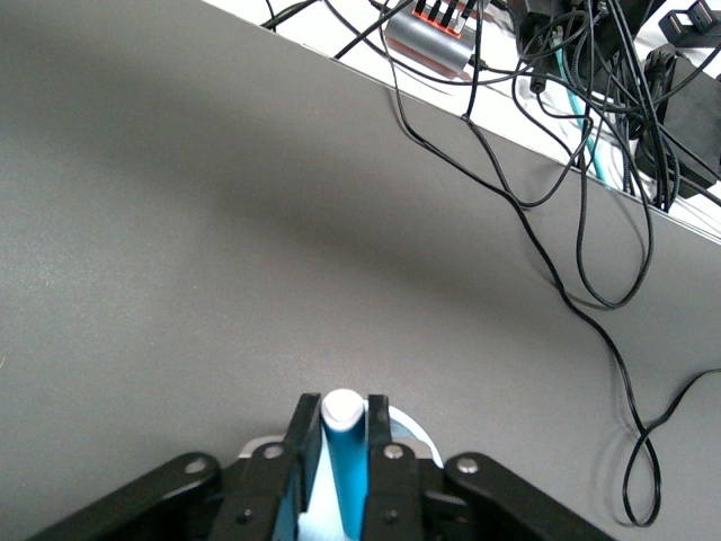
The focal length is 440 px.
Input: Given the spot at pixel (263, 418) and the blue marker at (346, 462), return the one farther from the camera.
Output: The spot at pixel (263, 418) is the farther one.
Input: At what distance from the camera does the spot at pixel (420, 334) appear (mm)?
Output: Somewhere near 343 millimetres.
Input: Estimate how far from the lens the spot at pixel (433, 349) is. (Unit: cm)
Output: It's roughly 34.2 centimetres from the lens.
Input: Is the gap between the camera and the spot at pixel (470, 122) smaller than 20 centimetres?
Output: No.
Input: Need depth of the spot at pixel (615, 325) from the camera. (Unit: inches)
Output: Around 15.7 inches.
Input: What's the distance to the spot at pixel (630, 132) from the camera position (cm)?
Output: That's 48.8 centimetres.
